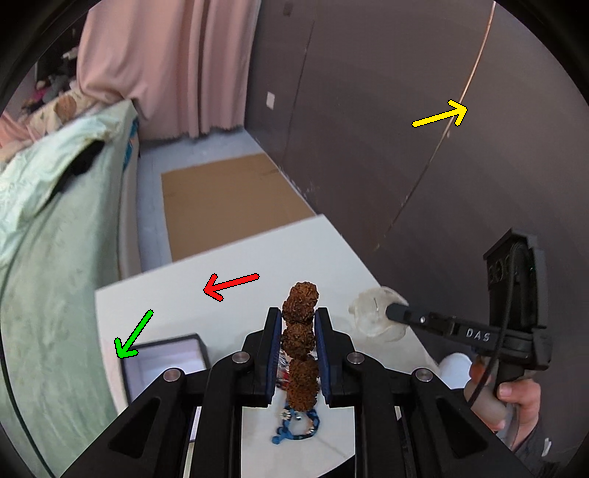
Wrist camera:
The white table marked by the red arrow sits 31.2 centimeters from the camera.
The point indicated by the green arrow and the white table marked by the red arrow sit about 16.0 centimeters from each other.
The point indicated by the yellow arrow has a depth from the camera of 35.5 centimeters.
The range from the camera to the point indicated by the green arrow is 18.1 centimeters.
